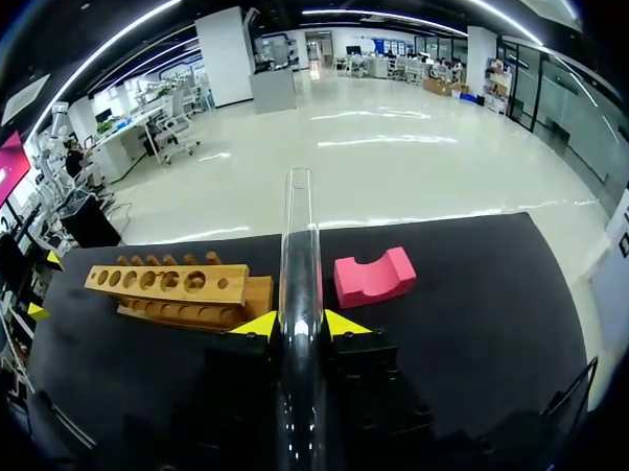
the spot at pixel (268, 121) vs the spot at pixel (257, 197) depth delta:
125 centimetres
the spot at pixel (200, 193) vs the spot at pixel (410, 291) depth delta:
159 centimetres
the spot at pixel (246, 88) vs the spot at pixel (158, 231) depth delta:
226 centimetres
Euclidean distance the spot at pixel (268, 121) to the spot at pixel (410, 291):
334 centimetres
camera-to-spot at pixel (364, 90) distance:
398 centimetres
distance between the spot at pixel (257, 197) and the spot at pixel (246, 88):
365 centimetres
the spot at pixel (158, 231) distance from the spot at pixel (364, 90):
466 centimetres
